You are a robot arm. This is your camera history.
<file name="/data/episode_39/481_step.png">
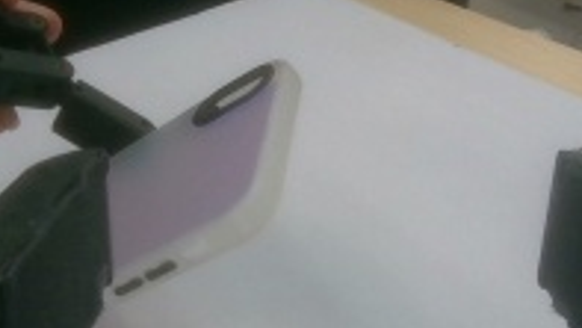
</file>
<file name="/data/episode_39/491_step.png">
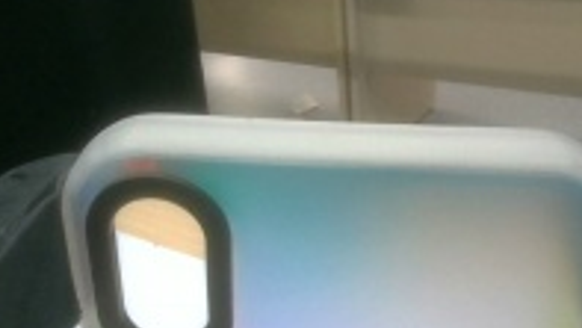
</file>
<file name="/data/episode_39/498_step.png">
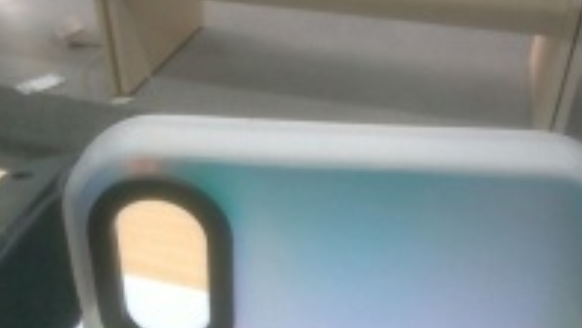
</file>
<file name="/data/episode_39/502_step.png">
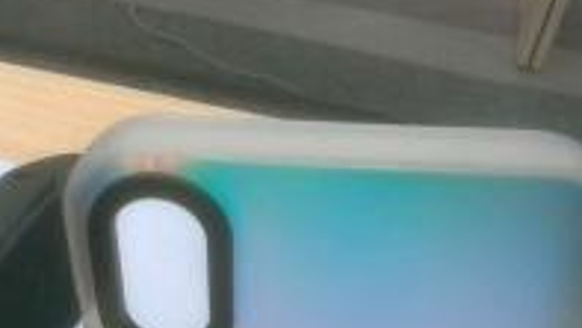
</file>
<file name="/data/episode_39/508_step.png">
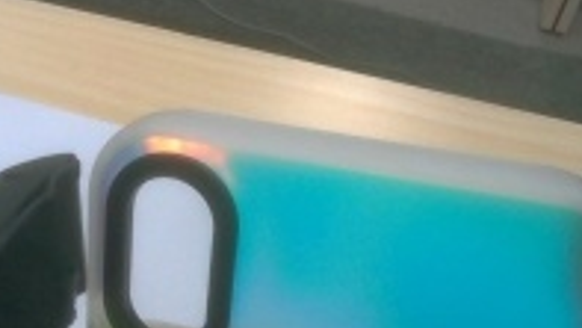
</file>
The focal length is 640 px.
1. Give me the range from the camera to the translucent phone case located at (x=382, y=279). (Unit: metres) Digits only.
0.080
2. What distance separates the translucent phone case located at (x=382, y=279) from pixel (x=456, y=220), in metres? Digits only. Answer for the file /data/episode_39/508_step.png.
0.012
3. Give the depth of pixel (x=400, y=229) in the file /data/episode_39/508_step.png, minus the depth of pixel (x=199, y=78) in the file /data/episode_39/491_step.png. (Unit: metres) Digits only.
-1.517
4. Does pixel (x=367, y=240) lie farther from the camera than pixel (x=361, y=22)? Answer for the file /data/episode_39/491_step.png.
No.
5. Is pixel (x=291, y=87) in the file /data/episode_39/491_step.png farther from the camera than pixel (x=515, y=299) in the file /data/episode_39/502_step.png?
Yes.
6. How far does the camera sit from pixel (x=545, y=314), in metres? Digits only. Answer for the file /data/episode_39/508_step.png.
0.081
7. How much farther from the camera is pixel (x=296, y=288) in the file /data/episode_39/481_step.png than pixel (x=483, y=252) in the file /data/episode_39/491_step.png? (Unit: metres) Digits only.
0.228
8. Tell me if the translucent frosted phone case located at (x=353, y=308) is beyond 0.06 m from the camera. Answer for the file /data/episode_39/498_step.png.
Yes.
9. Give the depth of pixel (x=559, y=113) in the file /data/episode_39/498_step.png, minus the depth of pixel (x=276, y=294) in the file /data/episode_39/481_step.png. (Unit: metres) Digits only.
1.327
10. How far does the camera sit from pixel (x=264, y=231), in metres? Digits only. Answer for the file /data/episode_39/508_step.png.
0.078
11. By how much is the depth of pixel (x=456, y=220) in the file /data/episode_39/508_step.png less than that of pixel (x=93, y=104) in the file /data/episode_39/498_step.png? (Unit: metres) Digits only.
1.796
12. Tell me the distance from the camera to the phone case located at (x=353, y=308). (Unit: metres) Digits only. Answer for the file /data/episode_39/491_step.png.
0.082
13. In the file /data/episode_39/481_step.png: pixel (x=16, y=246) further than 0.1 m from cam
No.
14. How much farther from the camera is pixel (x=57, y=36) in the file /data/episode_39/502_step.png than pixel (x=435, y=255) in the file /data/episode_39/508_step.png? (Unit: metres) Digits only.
1.497
